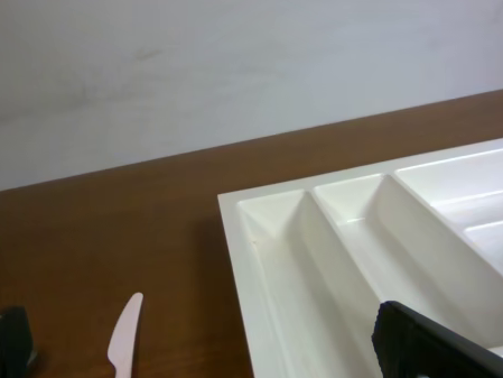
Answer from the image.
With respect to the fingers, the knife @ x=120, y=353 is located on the left.
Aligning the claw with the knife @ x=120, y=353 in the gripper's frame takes 3 inches left and 7 inches down.
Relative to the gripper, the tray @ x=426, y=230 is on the right.
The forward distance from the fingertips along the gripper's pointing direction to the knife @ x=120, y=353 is 5 inches.
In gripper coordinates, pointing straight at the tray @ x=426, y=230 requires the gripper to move down.
